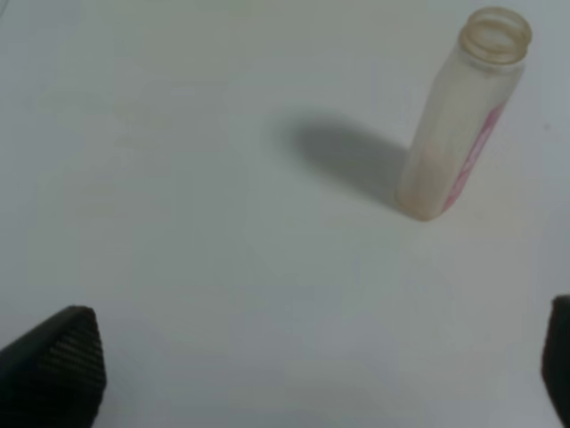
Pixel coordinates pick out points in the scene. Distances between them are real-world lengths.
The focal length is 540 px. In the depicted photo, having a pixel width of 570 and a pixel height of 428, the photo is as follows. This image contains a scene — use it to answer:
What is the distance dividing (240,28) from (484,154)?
0.26 metres

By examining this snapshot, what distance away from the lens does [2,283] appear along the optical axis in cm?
35.6

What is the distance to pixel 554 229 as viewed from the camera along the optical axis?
0.41 meters

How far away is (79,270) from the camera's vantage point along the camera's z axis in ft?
1.20

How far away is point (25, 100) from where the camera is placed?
464mm

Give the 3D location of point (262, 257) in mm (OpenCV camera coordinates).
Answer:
(-20, 28, 383)

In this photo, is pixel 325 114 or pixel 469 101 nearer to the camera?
pixel 469 101

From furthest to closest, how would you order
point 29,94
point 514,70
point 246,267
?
point 29,94 > point 246,267 > point 514,70

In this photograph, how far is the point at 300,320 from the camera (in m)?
0.35

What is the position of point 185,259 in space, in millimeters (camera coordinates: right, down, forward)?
(-73, 29, 378)

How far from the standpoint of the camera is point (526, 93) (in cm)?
50.6

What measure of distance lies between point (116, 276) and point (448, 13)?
0.43m

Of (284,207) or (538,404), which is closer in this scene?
(538,404)

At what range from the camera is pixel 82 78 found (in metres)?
0.48

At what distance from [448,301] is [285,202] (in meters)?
0.14

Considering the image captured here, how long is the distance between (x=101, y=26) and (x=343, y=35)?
9.30 inches

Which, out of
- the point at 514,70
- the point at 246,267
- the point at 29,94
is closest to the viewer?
the point at 514,70

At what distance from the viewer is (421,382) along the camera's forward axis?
0.33 m

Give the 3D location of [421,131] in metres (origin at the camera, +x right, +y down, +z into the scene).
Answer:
(0.087, -0.057, 0.360)

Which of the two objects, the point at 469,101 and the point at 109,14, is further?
the point at 109,14

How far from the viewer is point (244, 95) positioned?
0.48 metres

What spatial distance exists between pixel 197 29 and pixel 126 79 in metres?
0.10
